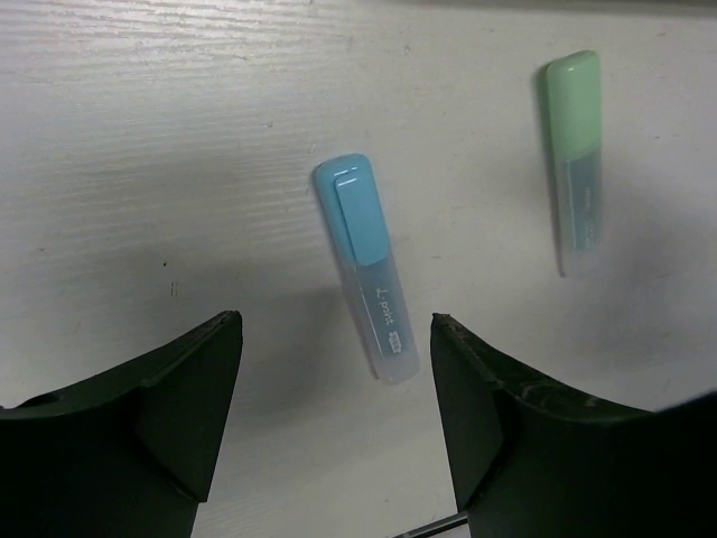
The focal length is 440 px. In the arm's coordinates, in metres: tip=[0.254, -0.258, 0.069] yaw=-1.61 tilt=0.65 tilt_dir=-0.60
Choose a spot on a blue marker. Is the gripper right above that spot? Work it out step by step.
Blue marker: pixel (344, 178)
Going straight down, the gripper lands at: (292, 271)
Offset right in the image ≈ 0.018 m
Offset up in the image ≈ 0.042 m
Image right, in the arm's axes = (cos(yaw), sin(yaw)) = (cos(-1.61), sin(-1.61)) = (-0.039, -0.999)
Image up, in the arm's axes = (-sin(yaw), cos(yaw)) = (0.999, -0.039)
Move = offset right · image right + offset up · image up = 0.018 · (-0.039, -0.999) + 0.042 · (0.999, -0.039) = (0.041, -0.020) m
Target = tip + move = (0.254, -0.258) + (0.041, -0.020) = (0.295, -0.278) m
Distance to move = √(0.041² + (-0.020)²) = 0.046 m
Lined up (within 0.02 m)? 0.046 ≥ 0.02, so no
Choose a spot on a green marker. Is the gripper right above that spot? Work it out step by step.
Green marker: pixel (574, 75)
Going straight down, the gripper lands at: (292, 271)
Offset right in the image ≈ 0.125 m
Offset up in the image ≈ 0.083 m
Image right, in the arm's axes = (cos(yaw), sin(yaw)) = (cos(-1.61), sin(-1.61)) = (-0.039, -0.999)
Image up, in the arm's axes = (-sin(yaw), cos(yaw)) = (0.999, -0.039)
Move = offset right · image right + offset up · image up = 0.125 · (-0.039, -0.999) + 0.083 · (0.999, -0.039) = (0.078, -0.128) m
Target = tip + move = (0.254, -0.258) + (0.078, -0.128) = (0.332, -0.386) m
Distance to move = √(0.078² + (-0.128)²) = 0.150 m
Lined up (within 0.02 m)? 0.150 ≥ 0.02, so no
